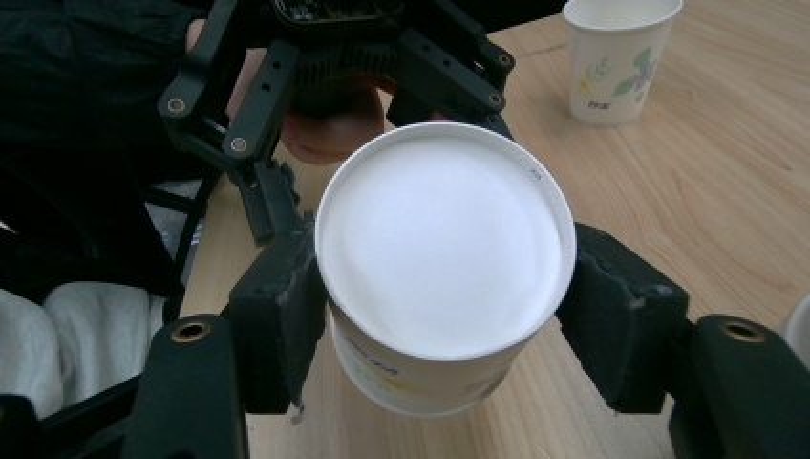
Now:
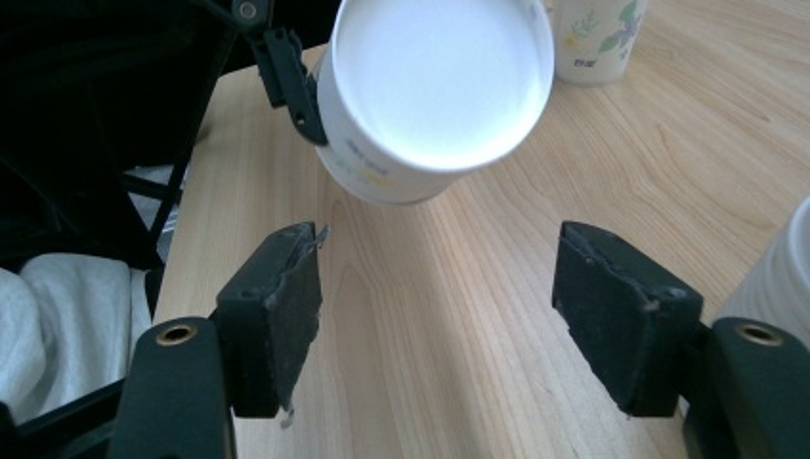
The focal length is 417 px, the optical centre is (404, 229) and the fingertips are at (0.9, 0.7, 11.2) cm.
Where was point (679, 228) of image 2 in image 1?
[691, 284]
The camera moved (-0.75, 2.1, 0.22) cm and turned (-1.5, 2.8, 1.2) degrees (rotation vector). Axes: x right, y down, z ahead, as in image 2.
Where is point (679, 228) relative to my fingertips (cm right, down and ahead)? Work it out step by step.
Same point in image 1: (691, 284)
Lens distortion: small
Corrected for the turn = (691, 284) rotated by (1.5, -2.8, -1.2) degrees = (662, 266)
Disparity in y = 266 − 228 = 38 px
Pixels from centre = 266 − 229 = 37 px
Depth = (focal length × move down − pixels from centre × move ahead) / disparity = (417 × 2.1 − 37 × 0.22) / 38 = (875.7 − 8.14) / 38 = 867.56 / 38 = 22.8 cm
Right of the camera ≈ 15.2 cm
Down from the camera ≈ 0.0 cm
Offset = (right, down, depth) − fingertips = (15.2, 0.0, 22.8) − (0.9, 0.7, 11.2) = (14.3, -0.7, 11.6) cm
Between the fingers? no
